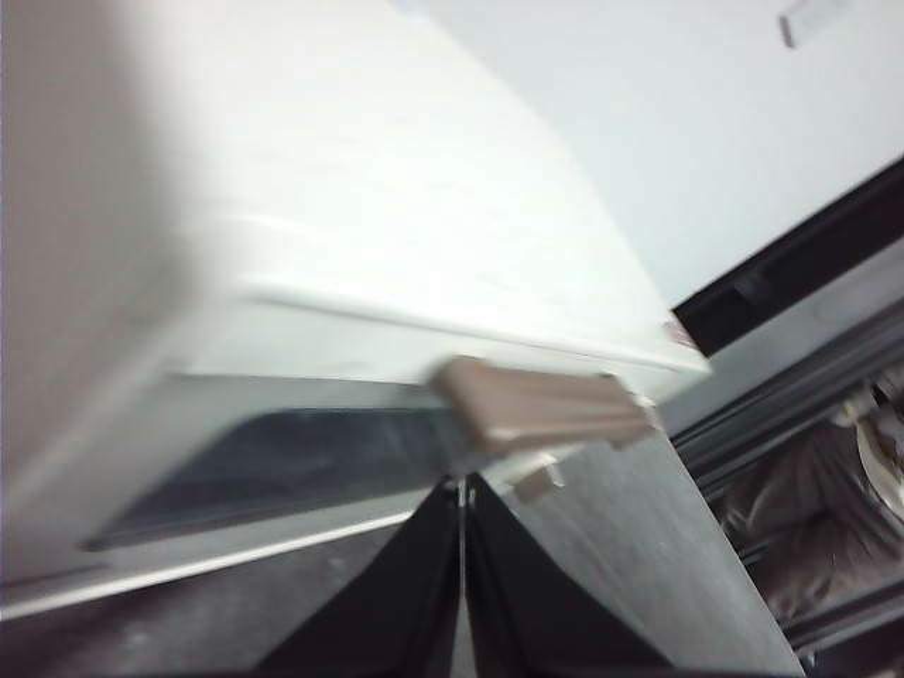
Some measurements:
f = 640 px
Query: Is the bar handle located at (544, 410) within 2 inches of the gripper's line of approach?
Result: yep
Query: Measured only along the gripper's pointing direction, how far away from the fingertips is the bar handle located at (544, 410)? Give it in inches. Just the number.
Result: 2.6
